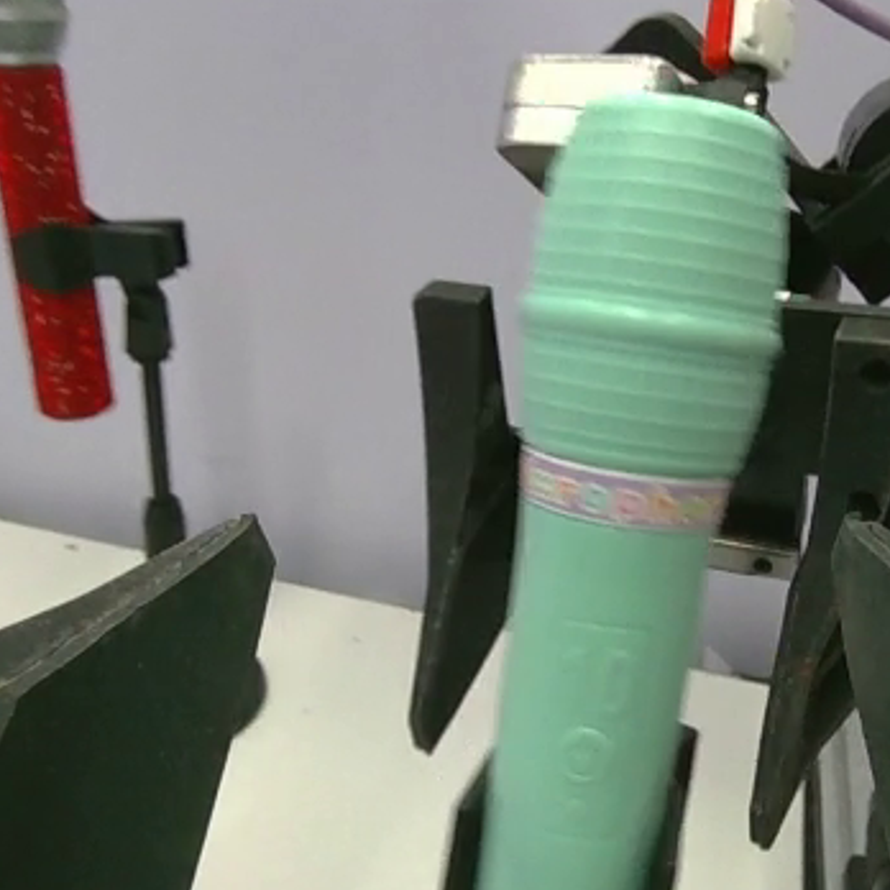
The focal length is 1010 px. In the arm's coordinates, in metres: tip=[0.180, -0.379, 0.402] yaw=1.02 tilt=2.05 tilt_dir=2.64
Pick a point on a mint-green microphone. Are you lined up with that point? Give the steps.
Mint-green microphone: at (650, 310)
Where the gripper would land, going straight down: (529, 766)
Error right in the picture ≈ 0.012 m
Error up in the picture ≈ 0.018 m
Picture right, in the arm's axes = (cos(yaw), sin(yaw)) = (cos(1.02), sin(1.02)) = (0.523, 0.852)
Picture up, in the arm's axes = (-sin(yaw), cos(yaw)) = (-0.852, 0.523)
Move = error right × picture right + error up × picture up = 0.012 × (0.523, 0.852) + 0.018 × (-0.852, 0.523) = (-0.009, 0.020) m
Goal = tip + move = (0.180, -0.379) + (-0.009, 0.020) = (0.171, -0.359) m
Length of the move = √((-0.009)² + 0.020²) = 0.022 m
Lined up (within 0.02 m)? 0.022 ≥ 0.02, so no
